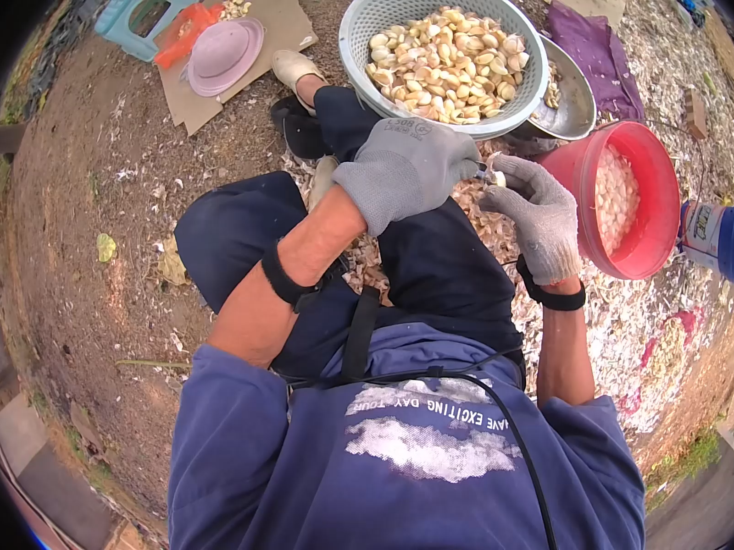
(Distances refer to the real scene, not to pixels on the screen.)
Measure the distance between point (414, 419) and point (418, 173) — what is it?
206 millimetres

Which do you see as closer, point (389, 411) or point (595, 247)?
point (389, 411)

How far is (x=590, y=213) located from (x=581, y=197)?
34 mm

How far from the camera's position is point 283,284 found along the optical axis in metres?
0.25

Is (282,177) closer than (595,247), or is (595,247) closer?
(595,247)

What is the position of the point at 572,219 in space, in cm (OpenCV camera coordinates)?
(22.1, -6.2, 24.3)

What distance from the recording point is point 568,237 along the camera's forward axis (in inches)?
9.47

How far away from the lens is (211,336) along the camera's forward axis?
265mm

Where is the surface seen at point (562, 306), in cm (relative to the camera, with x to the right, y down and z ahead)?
(22.4, 3.6, 26.8)

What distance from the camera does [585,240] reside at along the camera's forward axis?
1.258 feet

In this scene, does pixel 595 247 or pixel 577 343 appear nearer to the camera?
pixel 577 343

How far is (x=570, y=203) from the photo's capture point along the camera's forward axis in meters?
0.24

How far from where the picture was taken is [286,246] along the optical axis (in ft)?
0.82

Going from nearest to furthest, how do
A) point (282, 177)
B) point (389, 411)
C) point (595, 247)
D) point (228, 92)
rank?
point (389, 411) → point (595, 247) → point (282, 177) → point (228, 92)

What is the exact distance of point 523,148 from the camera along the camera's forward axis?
2.104 feet

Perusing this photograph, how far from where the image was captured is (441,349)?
0.35 metres

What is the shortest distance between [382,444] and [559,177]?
0.54 m

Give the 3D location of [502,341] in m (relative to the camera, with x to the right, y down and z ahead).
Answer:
(0.205, 0.101, 0.388)

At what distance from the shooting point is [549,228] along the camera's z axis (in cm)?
24.3

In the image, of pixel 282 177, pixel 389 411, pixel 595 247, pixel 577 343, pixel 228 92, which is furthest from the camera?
pixel 228 92

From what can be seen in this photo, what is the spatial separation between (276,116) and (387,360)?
640mm

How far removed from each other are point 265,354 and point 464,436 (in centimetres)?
21.7

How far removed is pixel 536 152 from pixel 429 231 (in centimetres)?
55.7
